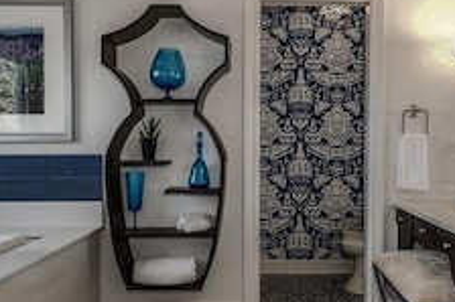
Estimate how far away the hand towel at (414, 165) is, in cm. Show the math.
Edges: (412, 132), (412, 191)
True span ≈ 33.5 cm
Apparent span = 191 − 132 = 59 px
Focal length ≈ 450 px
Distance from the camera = focal length × true span / apparent span = 450 × 33.5 / 59 = 255.5 cm
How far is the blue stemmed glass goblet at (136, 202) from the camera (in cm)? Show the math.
Edges: (135, 169), (135, 227)
True span ≈ 32.4 cm
Apparent span = 227 − 169 = 58 px
Distance from the camera = focal length × true span / apparent span = 450 × 32.4 / 58 = 251.4 cm
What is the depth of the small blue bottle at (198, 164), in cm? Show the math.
Edges: (199, 130), (199, 189)
True span ≈ 33.4 cm
Apparent span = 189 − 130 = 59 px
Distance from the camera = focal length × true span / apparent span = 450 × 33.4 / 59 = 254.7 cm
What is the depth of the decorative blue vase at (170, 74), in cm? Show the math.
Edges: (167, 46), (167, 96)
True span ≈ 27.5 cm
Apparent span = 96 − 46 = 50 px
Distance from the camera = focal length × true span / apparent span = 450 × 27.5 / 50 = 247.5 cm
